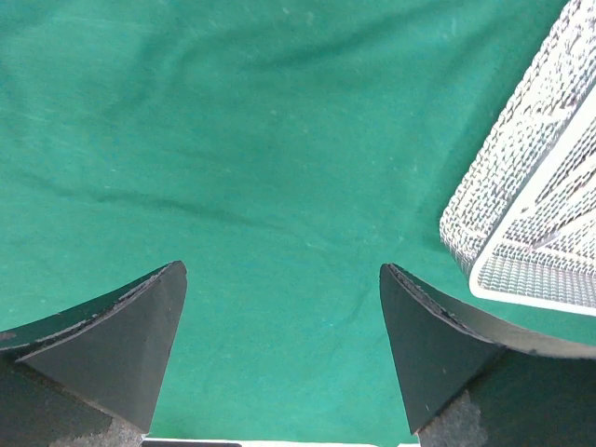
How far into the scene is the drape at (261,140), counting from the camera?
Answer: The drape at (261,140) sits about 9.8 inches away.
How far into the scene is the spot at (179,361), counting from the camera?
Answer: The spot at (179,361) sits about 14.0 inches away.
How far into the scene is the spot at (575,249), counting from the camera?
Answer: The spot at (575,249) sits about 14.1 inches away.
How far into the scene is the spot at (396,175), counting from the camera?
Answer: The spot at (396,175) sits about 11.0 inches away.
